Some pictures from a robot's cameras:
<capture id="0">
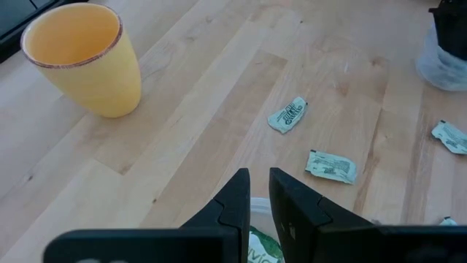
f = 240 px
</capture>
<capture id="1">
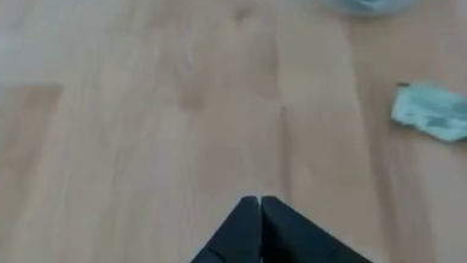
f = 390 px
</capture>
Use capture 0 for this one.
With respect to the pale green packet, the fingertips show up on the left side of the frame.
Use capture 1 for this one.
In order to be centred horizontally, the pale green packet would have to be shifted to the left.
